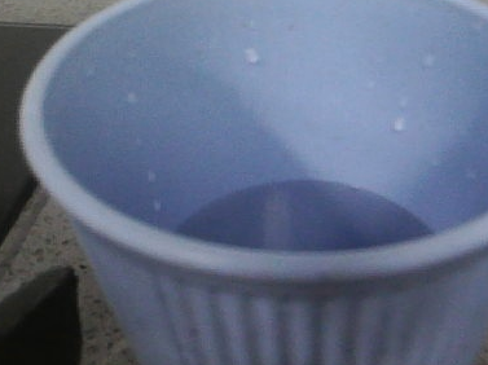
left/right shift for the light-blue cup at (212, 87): left by 1 in
